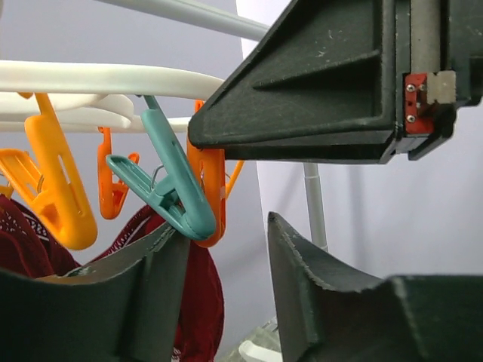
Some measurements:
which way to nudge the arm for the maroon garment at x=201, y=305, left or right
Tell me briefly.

Left, that's it.

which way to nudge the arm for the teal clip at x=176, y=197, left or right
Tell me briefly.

Left, that's it.

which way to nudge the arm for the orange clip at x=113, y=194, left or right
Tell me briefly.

Left, that's it.

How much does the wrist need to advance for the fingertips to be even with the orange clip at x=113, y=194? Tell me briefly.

0.054 meters from the fingertips.

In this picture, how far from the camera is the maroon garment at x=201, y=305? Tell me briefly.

Roughly 0.220 meters from the viewpoint.

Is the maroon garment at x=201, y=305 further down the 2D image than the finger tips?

Yes.

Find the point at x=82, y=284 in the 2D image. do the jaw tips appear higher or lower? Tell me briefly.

The jaw tips are higher in the 2D image.

